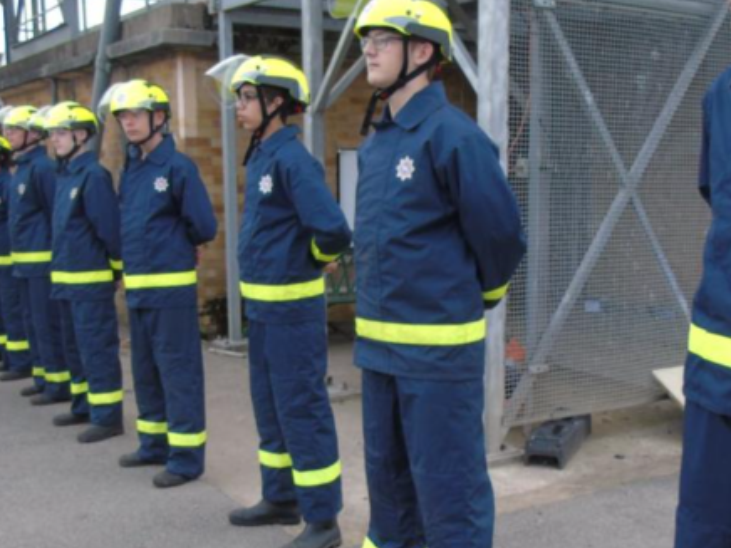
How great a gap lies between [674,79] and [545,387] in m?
2.08

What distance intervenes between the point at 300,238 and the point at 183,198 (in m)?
1.18

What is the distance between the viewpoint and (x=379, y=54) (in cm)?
307

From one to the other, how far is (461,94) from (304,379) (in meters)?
6.00

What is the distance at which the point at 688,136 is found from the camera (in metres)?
5.58

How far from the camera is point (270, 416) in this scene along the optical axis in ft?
13.6

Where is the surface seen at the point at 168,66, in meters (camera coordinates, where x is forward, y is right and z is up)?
(8.73, -1.88, 1.99)

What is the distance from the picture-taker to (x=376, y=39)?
3.07 meters

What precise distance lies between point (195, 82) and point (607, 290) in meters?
4.78

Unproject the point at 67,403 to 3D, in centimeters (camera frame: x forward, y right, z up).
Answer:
(694, -223, -97)

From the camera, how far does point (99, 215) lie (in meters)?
5.67

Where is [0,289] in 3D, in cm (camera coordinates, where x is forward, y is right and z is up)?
(777, -304, -13)

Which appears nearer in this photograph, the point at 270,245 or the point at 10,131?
the point at 270,245

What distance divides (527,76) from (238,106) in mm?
1691

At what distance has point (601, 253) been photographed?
17.3 feet

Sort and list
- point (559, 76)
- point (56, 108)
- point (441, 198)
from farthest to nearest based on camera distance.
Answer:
1. point (56, 108)
2. point (559, 76)
3. point (441, 198)

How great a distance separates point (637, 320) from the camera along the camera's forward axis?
217 inches

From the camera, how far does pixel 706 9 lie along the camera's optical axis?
17.9 feet

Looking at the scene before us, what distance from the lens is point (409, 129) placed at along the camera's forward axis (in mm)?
3007

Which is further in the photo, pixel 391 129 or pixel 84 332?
pixel 84 332

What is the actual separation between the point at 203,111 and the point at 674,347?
16.3 feet

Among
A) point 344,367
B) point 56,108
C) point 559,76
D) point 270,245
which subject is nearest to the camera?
point 270,245

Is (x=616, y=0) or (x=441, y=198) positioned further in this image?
(x=616, y=0)
